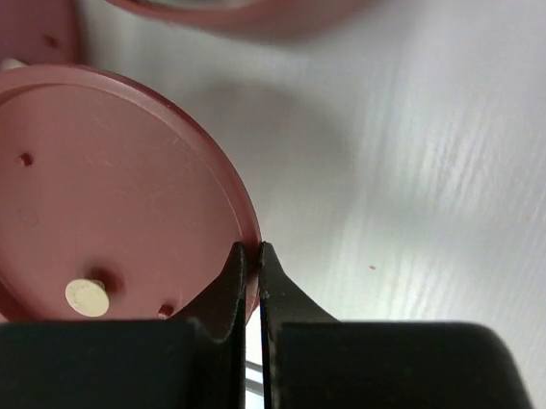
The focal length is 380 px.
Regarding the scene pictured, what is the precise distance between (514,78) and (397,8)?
0.200 ft

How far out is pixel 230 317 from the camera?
8.0 centimetres

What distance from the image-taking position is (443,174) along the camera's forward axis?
0.188m

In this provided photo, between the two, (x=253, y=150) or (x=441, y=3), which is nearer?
(x=441, y=3)

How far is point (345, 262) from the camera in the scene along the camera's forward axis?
21.6cm

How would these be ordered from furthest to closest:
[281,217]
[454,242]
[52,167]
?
[281,217], [454,242], [52,167]

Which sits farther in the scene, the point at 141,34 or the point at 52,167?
the point at 141,34

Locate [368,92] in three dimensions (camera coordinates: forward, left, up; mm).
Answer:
(188, -47, 55)

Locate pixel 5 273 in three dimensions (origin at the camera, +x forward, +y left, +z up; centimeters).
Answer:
(17.3, 12.7, -3.3)

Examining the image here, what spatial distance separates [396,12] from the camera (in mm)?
175

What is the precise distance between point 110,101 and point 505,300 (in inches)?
8.16

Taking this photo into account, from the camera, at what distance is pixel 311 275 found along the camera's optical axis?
224 millimetres

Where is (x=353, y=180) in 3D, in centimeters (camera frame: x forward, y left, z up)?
(20.2, -4.3, 1.3)

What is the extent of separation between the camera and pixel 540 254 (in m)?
0.186

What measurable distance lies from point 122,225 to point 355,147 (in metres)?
0.120

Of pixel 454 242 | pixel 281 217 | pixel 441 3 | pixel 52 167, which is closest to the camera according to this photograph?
pixel 52 167

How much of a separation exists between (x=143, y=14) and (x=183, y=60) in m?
0.098

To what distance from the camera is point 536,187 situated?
178 millimetres

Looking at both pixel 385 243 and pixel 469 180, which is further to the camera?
pixel 385 243

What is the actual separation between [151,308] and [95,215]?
0.049 m

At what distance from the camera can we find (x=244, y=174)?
8.61 inches

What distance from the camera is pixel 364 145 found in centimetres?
19.5

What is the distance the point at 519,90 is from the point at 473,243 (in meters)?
0.075
